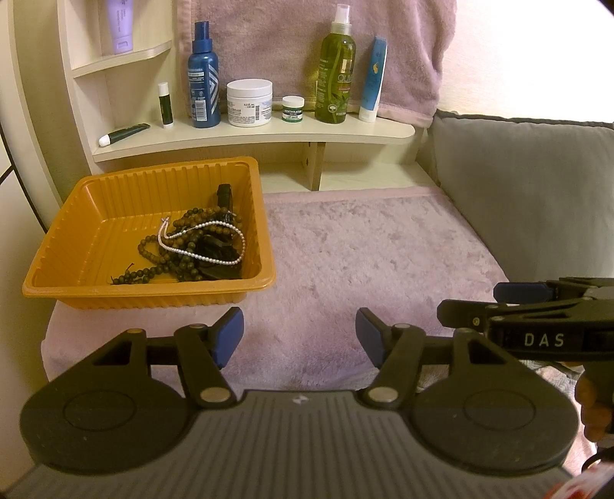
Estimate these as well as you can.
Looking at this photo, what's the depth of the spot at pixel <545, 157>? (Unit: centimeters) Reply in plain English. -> The spot at pixel <545, 157> has a depth from the camera of 28.6 cm.
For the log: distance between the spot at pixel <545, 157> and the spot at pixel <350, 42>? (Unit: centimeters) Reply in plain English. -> A straight line from the spot at pixel <545, 157> to the spot at pixel <350, 42> would be 31.5 cm long.
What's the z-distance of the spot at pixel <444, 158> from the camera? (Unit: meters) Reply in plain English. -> Seen from the camera, the spot at pixel <444, 158> lies at a depth of 0.445 m.
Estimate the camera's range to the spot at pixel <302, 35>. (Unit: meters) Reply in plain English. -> The estimated depth of the spot at pixel <302, 35> from the camera is 0.333 m.
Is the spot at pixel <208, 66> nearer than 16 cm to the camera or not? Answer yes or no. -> no
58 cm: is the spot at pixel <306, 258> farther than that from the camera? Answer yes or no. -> no
